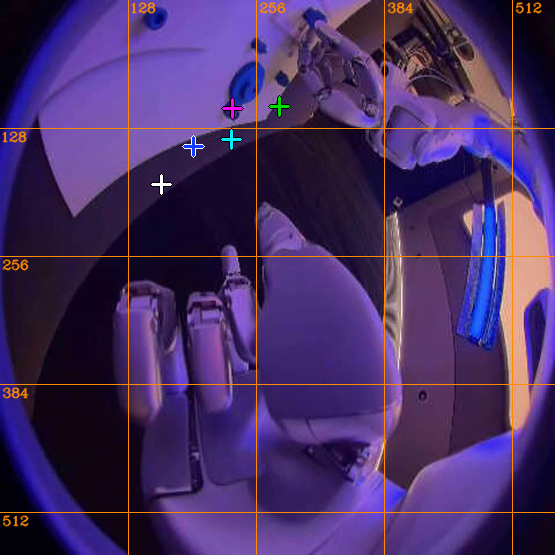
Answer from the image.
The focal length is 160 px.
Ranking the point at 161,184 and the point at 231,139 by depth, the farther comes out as the point at 231,139.
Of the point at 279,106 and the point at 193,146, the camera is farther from the point at 279,106.
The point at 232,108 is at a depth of eighteen centimetres.
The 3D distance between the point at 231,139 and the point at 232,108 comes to twelve centimetres.
